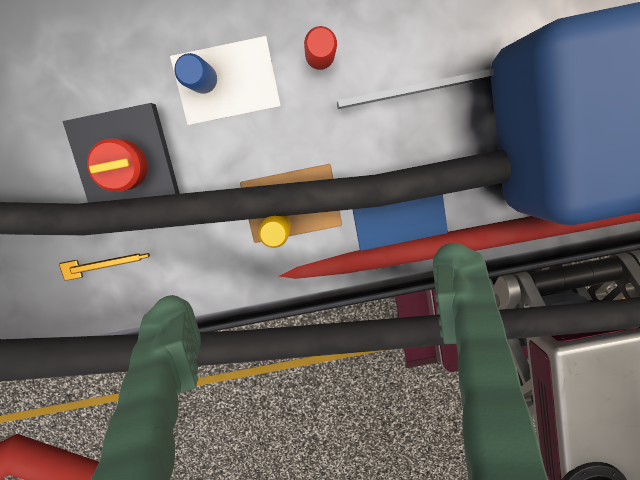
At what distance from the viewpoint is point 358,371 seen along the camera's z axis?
1587 mm

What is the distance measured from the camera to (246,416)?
162.0cm

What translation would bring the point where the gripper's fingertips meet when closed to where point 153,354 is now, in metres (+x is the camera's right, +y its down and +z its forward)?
(-0.050, 0.013, -0.040)

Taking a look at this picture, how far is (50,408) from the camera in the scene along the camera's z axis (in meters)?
1.596

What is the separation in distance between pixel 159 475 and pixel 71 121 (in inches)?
23.12

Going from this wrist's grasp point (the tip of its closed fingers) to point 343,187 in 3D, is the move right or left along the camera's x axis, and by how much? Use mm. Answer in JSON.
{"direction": "right", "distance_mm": 33}

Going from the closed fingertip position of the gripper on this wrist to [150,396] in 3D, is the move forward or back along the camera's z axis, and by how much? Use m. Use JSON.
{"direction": "back", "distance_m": 0.062}

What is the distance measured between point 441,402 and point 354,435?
36.3cm

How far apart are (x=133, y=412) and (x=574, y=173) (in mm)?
471

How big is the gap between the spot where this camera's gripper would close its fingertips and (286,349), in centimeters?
31.5

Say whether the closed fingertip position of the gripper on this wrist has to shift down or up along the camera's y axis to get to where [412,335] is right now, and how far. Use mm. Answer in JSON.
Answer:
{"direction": "down", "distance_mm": 87}

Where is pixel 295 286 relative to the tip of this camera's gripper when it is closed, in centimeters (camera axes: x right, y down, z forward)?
(-3.4, 4.6, 45.1)

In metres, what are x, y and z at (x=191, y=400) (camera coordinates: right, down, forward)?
(-0.491, 0.613, 1.602)

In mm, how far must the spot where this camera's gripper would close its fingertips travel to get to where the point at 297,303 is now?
471

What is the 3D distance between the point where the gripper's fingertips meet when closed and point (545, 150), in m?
0.391

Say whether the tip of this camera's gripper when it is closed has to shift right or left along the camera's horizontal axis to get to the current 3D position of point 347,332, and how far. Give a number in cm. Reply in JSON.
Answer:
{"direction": "right", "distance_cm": 3.4}

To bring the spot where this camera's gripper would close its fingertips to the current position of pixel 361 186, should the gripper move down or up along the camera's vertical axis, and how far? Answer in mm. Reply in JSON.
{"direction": "up", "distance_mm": 93}

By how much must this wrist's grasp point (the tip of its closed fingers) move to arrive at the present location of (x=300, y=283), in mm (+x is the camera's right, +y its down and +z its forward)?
(-27, 41, 451)

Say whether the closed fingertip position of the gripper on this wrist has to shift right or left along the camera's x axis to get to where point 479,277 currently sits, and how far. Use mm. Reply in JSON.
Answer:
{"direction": "right", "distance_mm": 56}

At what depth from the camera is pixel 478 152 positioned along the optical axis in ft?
1.924
